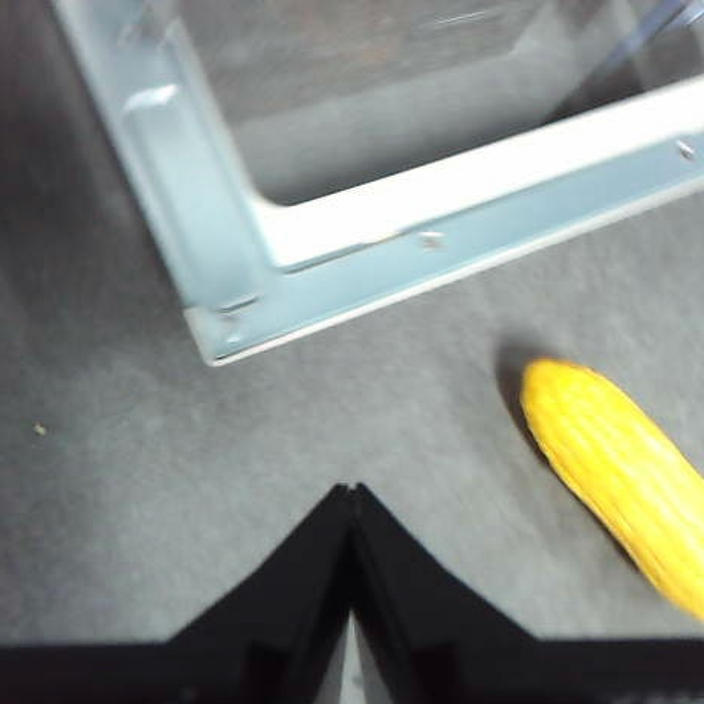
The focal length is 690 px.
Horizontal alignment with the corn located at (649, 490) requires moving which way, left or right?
right
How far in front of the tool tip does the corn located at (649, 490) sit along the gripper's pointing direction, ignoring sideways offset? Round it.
about 0.13 metres
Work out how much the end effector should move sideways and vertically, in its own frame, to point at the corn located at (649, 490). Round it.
right by 0.11 metres, down by 0.07 metres
